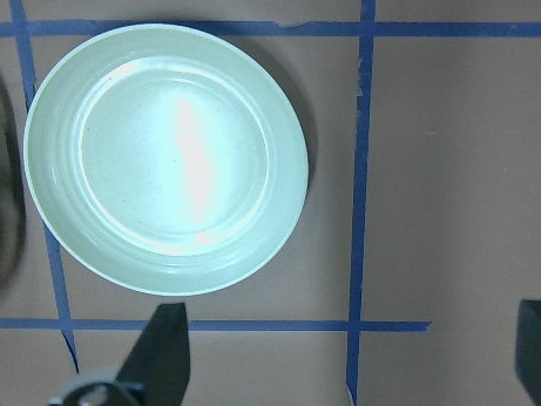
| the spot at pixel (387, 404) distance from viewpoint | 478mm |
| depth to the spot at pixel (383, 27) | 365mm |
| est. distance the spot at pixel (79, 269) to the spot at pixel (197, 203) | 116mm |
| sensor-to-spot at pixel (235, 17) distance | 370mm |
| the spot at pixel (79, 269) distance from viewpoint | 450mm |
